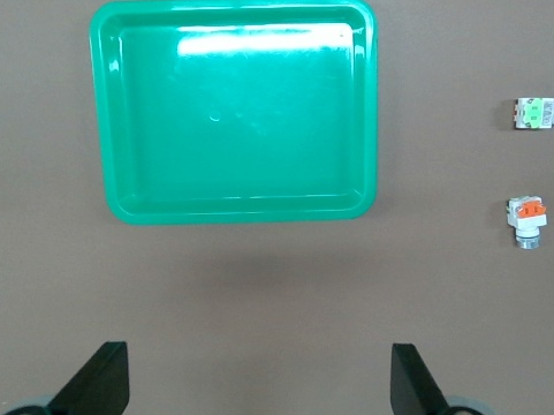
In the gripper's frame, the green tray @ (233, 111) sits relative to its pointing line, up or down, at 11.9 cm up.
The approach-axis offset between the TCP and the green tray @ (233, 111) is 40.4 cm.
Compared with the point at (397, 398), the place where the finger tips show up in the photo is higher.
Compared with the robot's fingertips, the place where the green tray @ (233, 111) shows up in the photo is higher.
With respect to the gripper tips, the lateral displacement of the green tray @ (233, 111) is 6.0 cm to the left.
